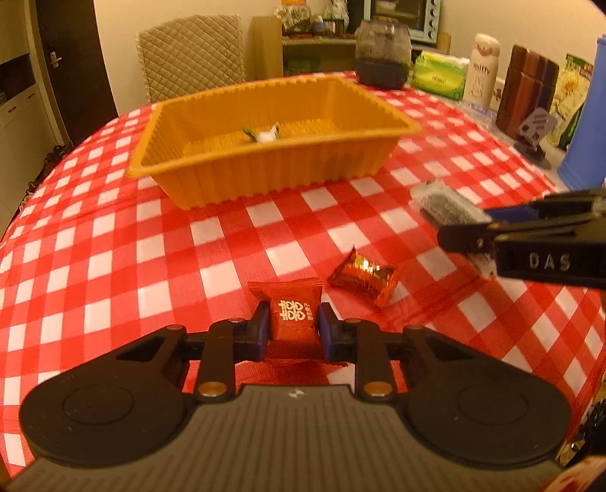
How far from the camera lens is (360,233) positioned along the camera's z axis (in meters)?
0.240

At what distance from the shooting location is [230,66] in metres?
0.996

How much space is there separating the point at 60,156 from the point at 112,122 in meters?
2.485

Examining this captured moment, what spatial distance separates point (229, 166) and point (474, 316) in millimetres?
231

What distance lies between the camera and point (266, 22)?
2.958 feet

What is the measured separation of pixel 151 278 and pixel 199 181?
0.093 m

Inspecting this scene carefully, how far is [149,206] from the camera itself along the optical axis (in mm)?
268

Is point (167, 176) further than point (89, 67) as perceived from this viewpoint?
No

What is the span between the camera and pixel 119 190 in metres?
0.291

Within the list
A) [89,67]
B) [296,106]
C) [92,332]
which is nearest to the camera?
[92,332]

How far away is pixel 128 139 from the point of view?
399 mm

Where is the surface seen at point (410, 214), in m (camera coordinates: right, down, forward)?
(0.111, -0.024, 0.256)

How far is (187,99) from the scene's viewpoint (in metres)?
0.336

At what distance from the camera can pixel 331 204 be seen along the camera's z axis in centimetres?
26.7

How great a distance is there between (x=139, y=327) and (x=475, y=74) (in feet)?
2.294

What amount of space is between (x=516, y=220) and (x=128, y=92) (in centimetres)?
151.4

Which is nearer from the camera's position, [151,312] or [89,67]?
[151,312]

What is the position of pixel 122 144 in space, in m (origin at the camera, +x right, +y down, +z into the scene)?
(-0.288, -0.158, 0.388)

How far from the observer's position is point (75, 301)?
189 mm

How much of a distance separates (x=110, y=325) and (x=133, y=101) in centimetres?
137.1

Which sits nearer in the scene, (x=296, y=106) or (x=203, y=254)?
(x=203, y=254)

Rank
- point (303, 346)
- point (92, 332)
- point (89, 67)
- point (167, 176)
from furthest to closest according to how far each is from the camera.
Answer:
point (89, 67)
point (167, 176)
point (92, 332)
point (303, 346)

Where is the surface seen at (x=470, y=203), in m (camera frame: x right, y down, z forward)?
(0.129, -0.026, 0.179)
